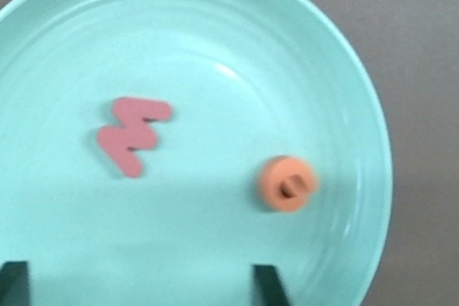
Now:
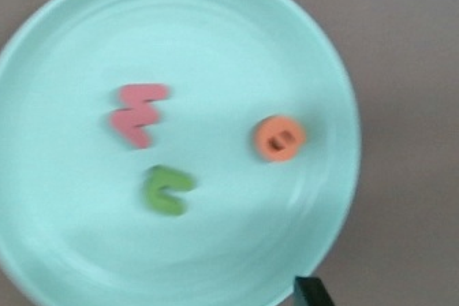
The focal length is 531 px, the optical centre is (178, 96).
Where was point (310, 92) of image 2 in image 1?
[335, 131]
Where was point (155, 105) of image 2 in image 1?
[152, 127]
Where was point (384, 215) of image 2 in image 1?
[403, 290]
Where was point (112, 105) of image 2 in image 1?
[102, 120]
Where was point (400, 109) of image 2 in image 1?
[430, 166]
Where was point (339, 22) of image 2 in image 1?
[370, 58]
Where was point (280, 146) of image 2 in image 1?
[290, 194]
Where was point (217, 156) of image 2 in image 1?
[219, 197]
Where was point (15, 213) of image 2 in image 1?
out of view
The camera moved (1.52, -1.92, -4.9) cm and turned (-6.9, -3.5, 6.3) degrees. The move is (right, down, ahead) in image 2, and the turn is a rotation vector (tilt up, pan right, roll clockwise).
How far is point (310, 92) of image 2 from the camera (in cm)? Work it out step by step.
Match in image 1: (335, 131)
Lens distortion: small
With the camera's turn undone = (335, 131) rotated by (6.9, 3.5, -6.3) degrees = (371, 47)
Shift in x = 371 - 310 = 61 px
Pixels from centre = 371 - 178 = 193 px
Depth = (focal length * move right - pixels from centre * move ahead) / shift = (531 * 1.52 - 193 * (-4.9)) / 61 = (807.12 - (-945.7)) / 61 = 1752.82 / 61 = 28.7 cm
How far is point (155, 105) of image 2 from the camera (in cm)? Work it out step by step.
Match in image 1: (152, 127)
Lens distortion: small
With the camera's turn undone = (152, 127) rotated by (6.9, 3.5, -6.3) degrees = (184, 64)
Shift in y = 64 - 105 = -41 px
Pixels from centre = 64 - 96 = -32 px
Depth = (focal length * move down - pixels from centre * move ahead) / shift = (531 * (-1.92) - (-32) * (-4.9)) / (-41) = (-1019.52 - 156.8) / (-41) = -1176.32 / (-41) = 28.7 cm
